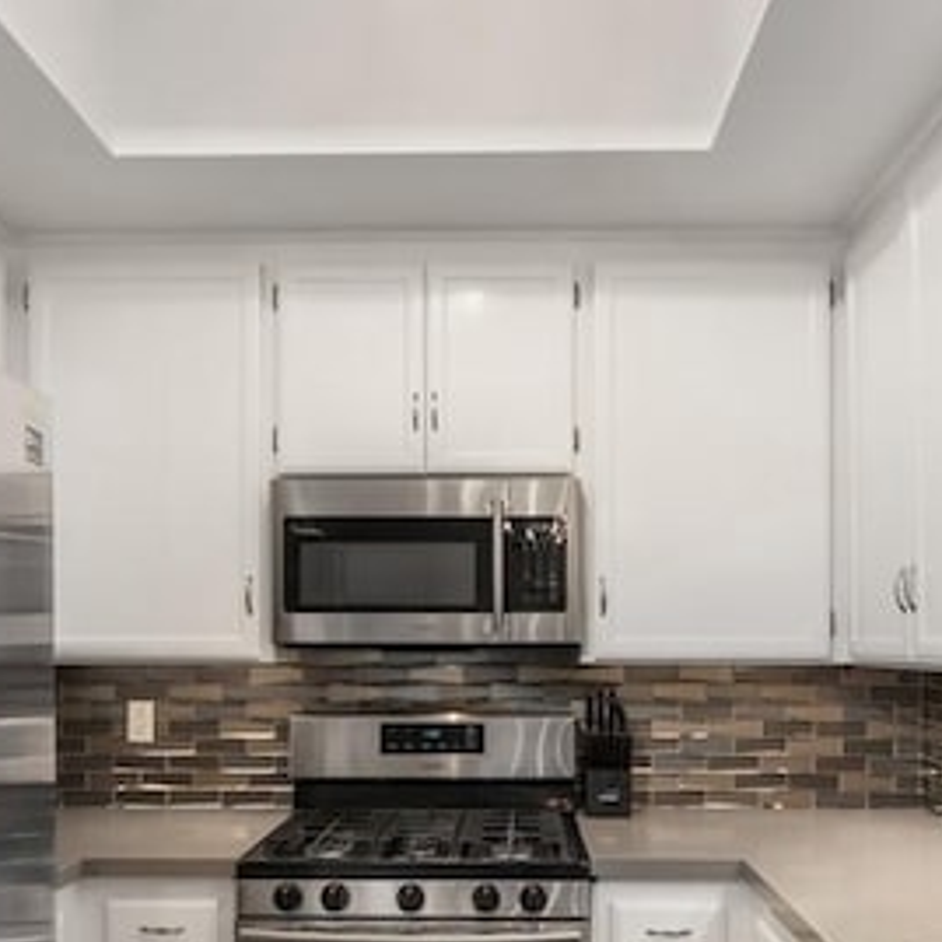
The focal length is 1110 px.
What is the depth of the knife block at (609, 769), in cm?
280.7
